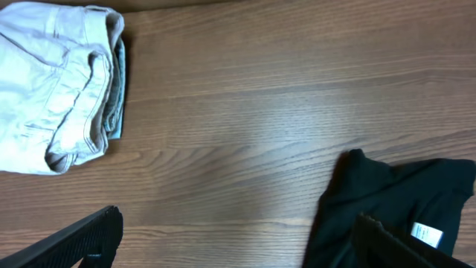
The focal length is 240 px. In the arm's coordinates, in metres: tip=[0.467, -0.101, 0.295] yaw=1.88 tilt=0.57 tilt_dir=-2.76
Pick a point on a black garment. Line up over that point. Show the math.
Black garment: pixel (419, 192)
Where the gripper would land: (247, 176)
Offset right in the picture ≈ 0.257 m
Offset up in the picture ≈ -0.020 m
Picture right, in the arm's axes = (cos(yaw), sin(yaw)) = (cos(1.88), sin(1.88)) = (-0.304, 0.953)
Picture up, in the arm's axes = (-sin(yaw), cos(yaw)) = (-0.953, -0.304)
Move = offset right * picture right + offset up * picture up = 0.257 * (-0.304, 0.953) + (-0.020) * (-0.953, -0.304) = (-0.059, 0.251) m
New position = tip + move = (0.467, -0.101) + (-0.059, 0.251) = (0.408, 0.150) m
Distance to move = sqrt((-0.059)^2 + 0.251^2) = 0.258 m
Lined up before moving (within 0.02 m)? 0.258 >= 0.02, so no
